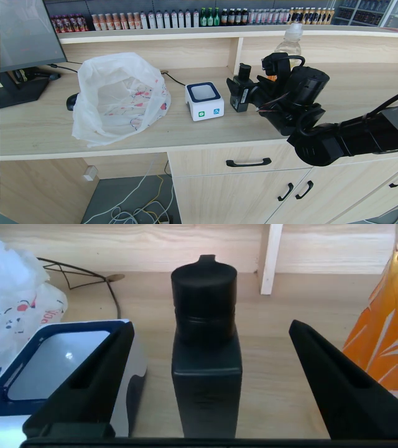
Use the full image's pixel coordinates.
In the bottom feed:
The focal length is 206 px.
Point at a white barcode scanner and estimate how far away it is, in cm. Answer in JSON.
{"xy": [62, 364], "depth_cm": 16.8}
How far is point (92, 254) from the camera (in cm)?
49.4
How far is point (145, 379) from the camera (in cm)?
23.0
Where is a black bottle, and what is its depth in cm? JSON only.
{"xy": [205, 348], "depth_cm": 10.5}
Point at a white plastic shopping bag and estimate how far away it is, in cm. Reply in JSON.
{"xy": [25, 292], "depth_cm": 26.6}
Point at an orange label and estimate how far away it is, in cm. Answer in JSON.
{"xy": [379, 342], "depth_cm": 11.4}
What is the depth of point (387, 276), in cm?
10.7
